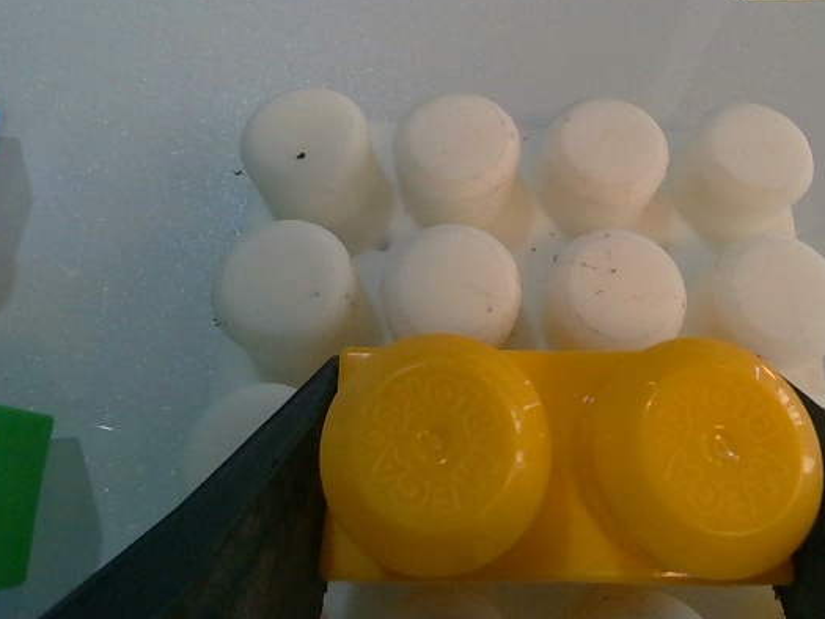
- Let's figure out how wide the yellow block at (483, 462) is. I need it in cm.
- 2.8 cm
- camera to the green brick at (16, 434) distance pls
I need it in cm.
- 11.1 cm
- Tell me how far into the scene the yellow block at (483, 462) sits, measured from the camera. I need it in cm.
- 6.7 cm
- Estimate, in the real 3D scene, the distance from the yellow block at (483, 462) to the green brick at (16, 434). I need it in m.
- 0.094 m
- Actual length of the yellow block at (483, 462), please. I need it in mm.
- 56 mm
